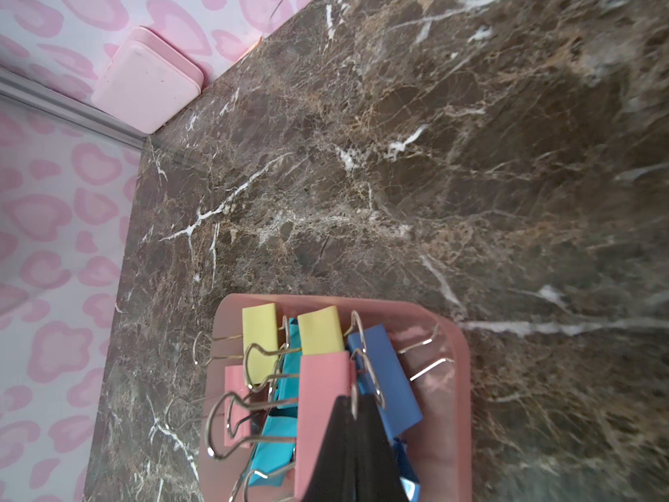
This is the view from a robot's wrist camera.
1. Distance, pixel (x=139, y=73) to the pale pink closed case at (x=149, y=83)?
1.7 centimetres.
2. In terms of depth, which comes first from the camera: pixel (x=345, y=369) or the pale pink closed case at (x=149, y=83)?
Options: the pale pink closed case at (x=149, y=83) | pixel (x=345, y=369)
pixel (x=345, y=369)
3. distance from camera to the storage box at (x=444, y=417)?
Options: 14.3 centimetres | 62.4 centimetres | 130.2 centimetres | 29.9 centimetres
14.3 centimetres
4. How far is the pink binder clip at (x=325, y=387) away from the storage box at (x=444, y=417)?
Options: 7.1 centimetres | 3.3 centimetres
7.1 centimetres
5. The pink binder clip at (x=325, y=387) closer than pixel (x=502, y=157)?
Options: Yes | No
Yes
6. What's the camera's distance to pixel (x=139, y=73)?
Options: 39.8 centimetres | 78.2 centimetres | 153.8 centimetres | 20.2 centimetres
39.8 centimetres
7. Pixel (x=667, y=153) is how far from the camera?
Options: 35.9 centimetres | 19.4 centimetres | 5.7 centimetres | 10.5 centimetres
10.5 centimetres
